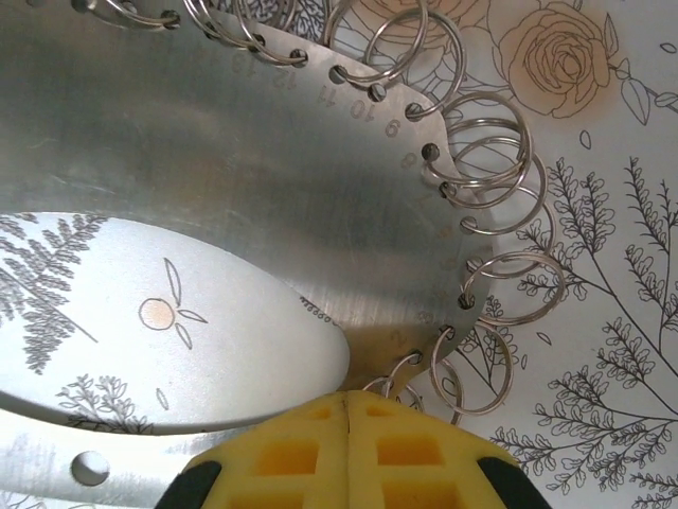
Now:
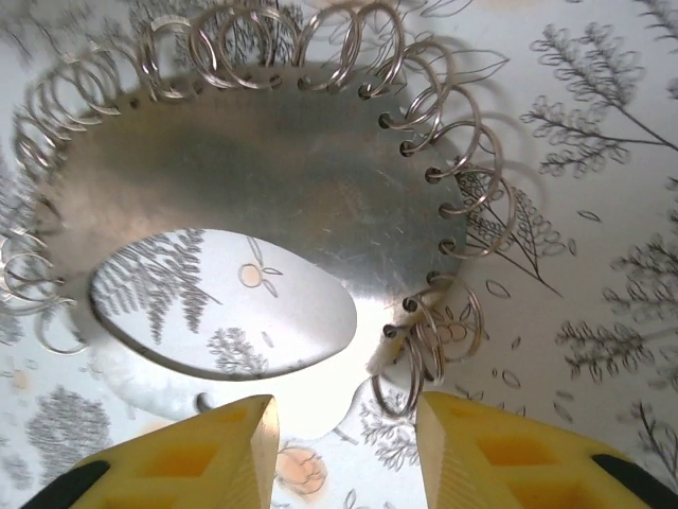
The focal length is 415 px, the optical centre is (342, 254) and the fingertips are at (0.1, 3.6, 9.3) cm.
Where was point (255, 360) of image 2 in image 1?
[134, 423]
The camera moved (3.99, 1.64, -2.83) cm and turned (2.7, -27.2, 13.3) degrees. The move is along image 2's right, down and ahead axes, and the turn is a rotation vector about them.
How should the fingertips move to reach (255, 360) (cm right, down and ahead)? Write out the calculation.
Match in image 1: (134, 423)
Lens distortion: small
With the camera's turn undone = (134, 423) rotated by (-2.7, 27.2, -13.3) degrees = (385, 449)
Shift in x = 385 − 255 = 130 px
Pixels from centre = 385 − 342 = 43 px
Depth = (focal length × move right − pixels from centre × move ahead) ÷ shift = (415 × 3.99 − 43 × (-2.83)) ÷ 130 = (1655.85 − (-121.69)) ÷ 130 = 1777.54 ÷ 130 = 13.7 cm
Right of the camera = (x − centre x) × depth ÷ focal length = (255 − 342) × 13.7 ÷ 415 = -2.9 cm
Down from the camera = (y − centre y) × depth ÷ focal length = (360 − 254) × 13.7 ÷ 415 = 3.5 cm
From the fingertips = (right, down, depth) − fingertips = (-2.9, 3.5, 13.7) − (0.1, 3.6, 9.3) = (-3.0, -0.1, 4.4) cm
Would closing now pinch that exact spot? no
